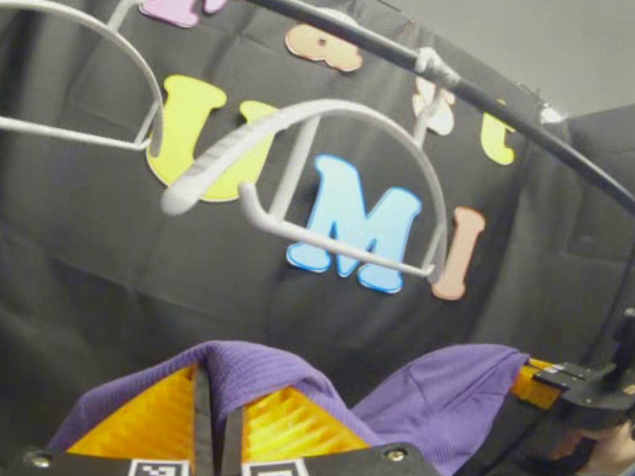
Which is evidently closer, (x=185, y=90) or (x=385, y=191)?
(x=185, y=90)

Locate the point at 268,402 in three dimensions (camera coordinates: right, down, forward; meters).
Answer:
(-0.012, 0.060, 0.116)

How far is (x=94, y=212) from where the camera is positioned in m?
0.746

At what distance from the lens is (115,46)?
2.580 ft

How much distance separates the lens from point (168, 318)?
80.8 cm

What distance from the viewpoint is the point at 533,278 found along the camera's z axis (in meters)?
1.143

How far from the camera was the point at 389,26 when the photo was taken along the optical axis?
1.147 m

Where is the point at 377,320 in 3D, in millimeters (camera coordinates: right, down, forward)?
(169, 251, 1037)

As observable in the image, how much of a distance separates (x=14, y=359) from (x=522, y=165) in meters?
1.696

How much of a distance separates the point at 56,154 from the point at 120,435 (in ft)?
2.790

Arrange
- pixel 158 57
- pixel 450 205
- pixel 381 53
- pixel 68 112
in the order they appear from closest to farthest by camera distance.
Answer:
pixel 381 53 < pixel 68 112 < pixel 158 57 < pixel 450 205

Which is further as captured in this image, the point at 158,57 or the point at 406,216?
the point at 406,216

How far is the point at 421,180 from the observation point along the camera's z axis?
111.6cm

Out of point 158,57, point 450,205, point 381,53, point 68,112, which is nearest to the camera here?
point 381,53

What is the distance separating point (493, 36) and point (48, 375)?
3.515 m

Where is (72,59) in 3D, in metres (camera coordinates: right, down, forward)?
(-0.587, -0.486, 0.728)

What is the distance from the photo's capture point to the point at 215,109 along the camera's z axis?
0.913m

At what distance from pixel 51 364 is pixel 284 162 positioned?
78.8 cm

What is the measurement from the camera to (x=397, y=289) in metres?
1.053

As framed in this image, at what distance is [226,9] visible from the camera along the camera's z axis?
926 mm

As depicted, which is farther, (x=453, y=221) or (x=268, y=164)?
(x=453, y=221)

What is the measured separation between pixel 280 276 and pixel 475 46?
306.6 cm

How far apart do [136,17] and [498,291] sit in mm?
1435
